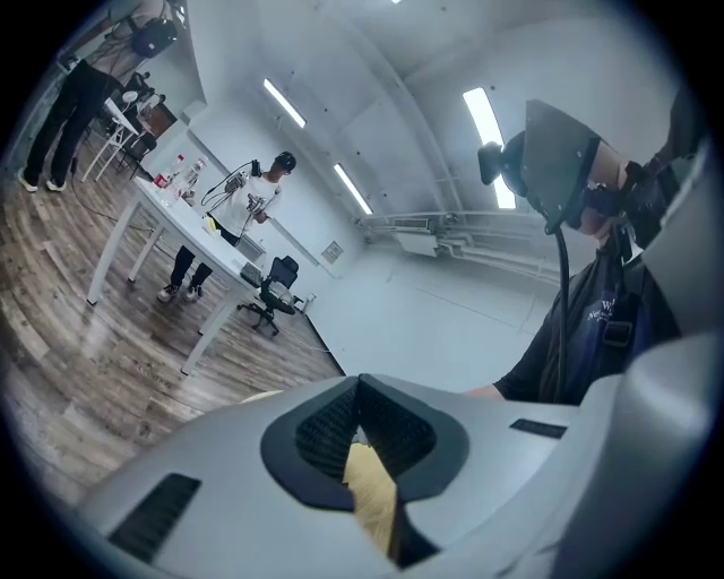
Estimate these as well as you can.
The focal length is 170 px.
The range from the camera to pixel <489, 277> is 279cm.
The camera sees pixel <247, 252> at a depth of 409cm.
Looking at pixel <320, 368> and pixel <240, 348>, what sits nearer the lens is pixel <240, 348>.
Taking depth into account, pixel <247, 252> and pixel <294, 251> are 136cm apart.
Checking pixel <294, 251> against pixel <306, 369>, the one with less depth is pixel <306, 369>.
Relative to the camera, pixel <290, 221> sits at a depth of 452cm.
From pixel <240, 348> to pixel <290, 221> it is 399cm.
